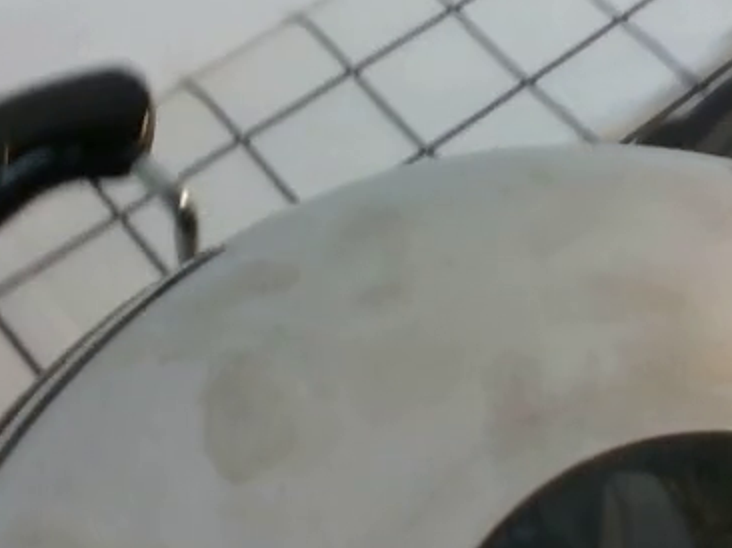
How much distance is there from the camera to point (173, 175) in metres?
0.452

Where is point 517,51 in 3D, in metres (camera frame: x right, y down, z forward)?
(0.062, -0.092, 0.497)

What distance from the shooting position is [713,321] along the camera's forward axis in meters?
0.190

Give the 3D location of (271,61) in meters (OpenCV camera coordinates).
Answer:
(-0.036, -0.081, 0.457)

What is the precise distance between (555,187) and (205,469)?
79mm

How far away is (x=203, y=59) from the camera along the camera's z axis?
0.430m

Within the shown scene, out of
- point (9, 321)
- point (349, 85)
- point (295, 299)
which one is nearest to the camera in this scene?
point (295, 299)

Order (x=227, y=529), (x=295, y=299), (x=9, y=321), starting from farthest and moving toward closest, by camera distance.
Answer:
(x=9, y=321) > (x=295, y=299) > (x=227, y=529)

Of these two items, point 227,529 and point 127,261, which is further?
point 127,261

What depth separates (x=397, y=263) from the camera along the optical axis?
0.619 feet

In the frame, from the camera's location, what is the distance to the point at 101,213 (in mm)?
438

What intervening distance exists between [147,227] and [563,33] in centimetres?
19.3

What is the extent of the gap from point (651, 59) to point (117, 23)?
8.93 inches

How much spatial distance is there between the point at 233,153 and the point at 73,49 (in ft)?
0.301

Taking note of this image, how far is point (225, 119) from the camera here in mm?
458

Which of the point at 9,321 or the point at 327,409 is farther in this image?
the point at 9,321

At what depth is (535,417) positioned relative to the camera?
0.577ft

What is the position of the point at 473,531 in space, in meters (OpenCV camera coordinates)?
(0.015, 0.035, 0.164)

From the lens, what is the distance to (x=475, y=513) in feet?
0.543

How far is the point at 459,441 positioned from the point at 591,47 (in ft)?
1.176

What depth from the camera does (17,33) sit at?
361mm

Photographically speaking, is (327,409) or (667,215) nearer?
(327,409)
